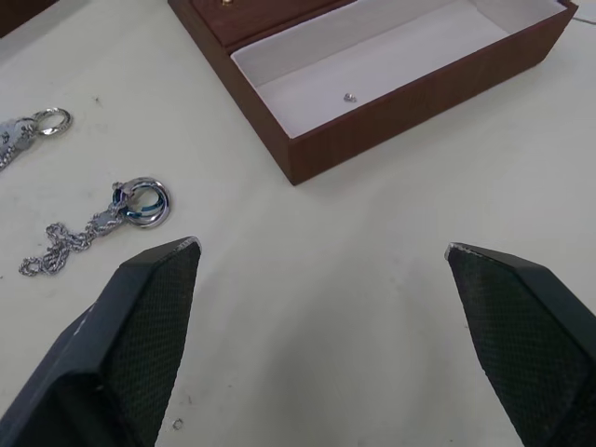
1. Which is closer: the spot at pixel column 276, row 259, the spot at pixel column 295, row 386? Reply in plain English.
Closer: the spot at pixel column 295, row 386
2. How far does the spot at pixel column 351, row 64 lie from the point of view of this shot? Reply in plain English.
The camera is 7.5 in from the spot at pixel column 351, row 64.
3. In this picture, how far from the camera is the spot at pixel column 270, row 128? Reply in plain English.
Maybe 5.7 in.
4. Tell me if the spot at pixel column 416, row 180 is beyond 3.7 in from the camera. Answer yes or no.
yes
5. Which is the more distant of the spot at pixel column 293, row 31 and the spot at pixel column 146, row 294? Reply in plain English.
I think the spot at pixel column 293, row 31.
